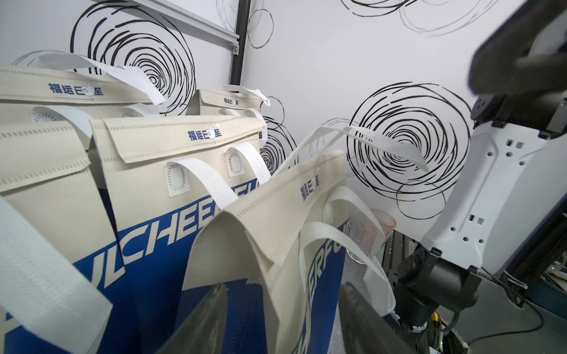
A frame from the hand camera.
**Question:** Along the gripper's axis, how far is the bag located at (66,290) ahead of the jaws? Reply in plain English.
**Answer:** Depth-wise, along the approach, the bag located at (66,290) lies in front of the fingers by 6 millimeters.

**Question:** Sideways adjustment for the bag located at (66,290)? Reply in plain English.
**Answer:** The side-to-side move that centers the gripper on the bag located at (66,290) is 114 millimeters left.

